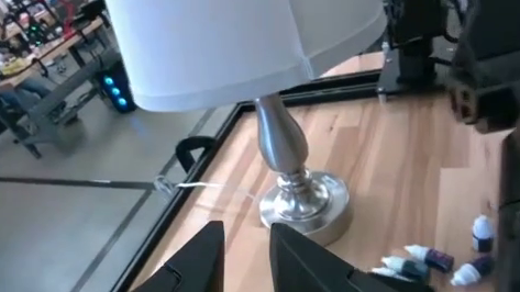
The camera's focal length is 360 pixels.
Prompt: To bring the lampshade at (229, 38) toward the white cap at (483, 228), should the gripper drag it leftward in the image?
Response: no

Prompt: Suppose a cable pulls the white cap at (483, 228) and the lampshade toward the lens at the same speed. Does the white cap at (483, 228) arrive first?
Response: no

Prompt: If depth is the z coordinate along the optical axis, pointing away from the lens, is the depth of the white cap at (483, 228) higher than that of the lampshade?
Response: yes

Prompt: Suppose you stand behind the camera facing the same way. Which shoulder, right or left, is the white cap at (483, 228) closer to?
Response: right

